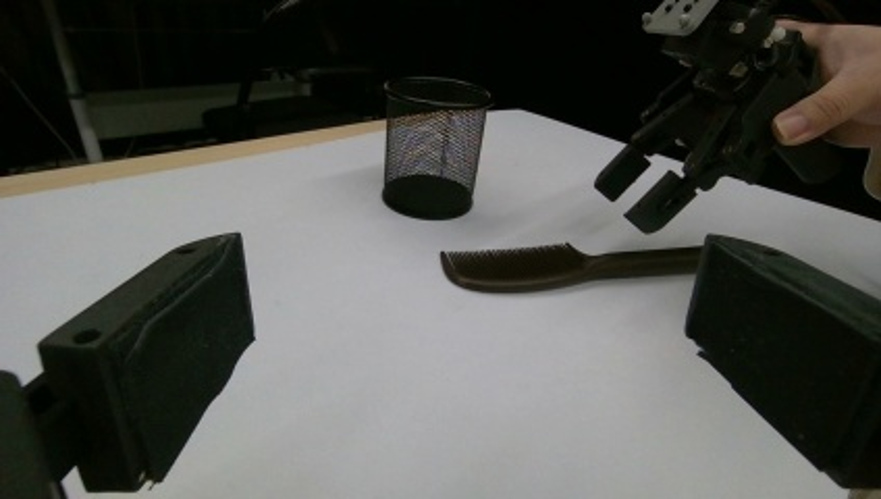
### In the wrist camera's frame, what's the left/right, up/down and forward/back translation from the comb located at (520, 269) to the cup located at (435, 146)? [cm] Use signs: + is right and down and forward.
(-6.1, -9.4, 2.8)

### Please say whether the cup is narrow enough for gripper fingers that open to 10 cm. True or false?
true

